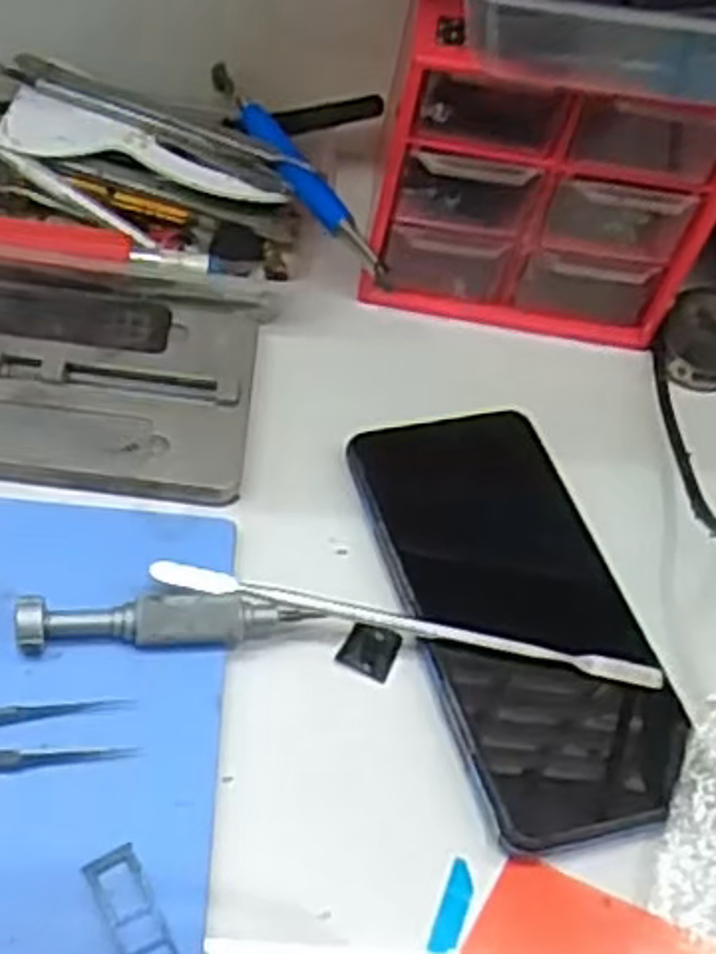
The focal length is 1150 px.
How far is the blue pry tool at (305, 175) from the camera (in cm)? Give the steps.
Edges: (210, 68), (385, 278)
True size parallel to the image plane ≈ 11.1 cm
Size in pixels = √((385 - 210)² + (278 - 68)²) = 273 px
Depth = focal length · true size / size in pixels = 1150 · 11.1 / 273 = 46.8 cm
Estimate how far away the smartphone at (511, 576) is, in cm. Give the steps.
Edges: (435, 421), (618, 834)
True size parallel to the image plane ≈ 15.6 cm
Size in pixels = √((618 - 435)² + (834 - 421)²) = 452 px
Depth = focal length · true size / size in pixels = 1150 · 15.6 / 452 = 39.7 cm
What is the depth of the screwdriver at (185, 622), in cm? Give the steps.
Edges: (13, 626), (320, 616)
True size parallel to the image plane ≈ 10.1 cm
Size in pixels = √((320 - 13)² + (626 - 616)²) = 307 px
Depth = focal length · true size / size in pixels = 1150 · 10.1 / 307 = 37.8 cm
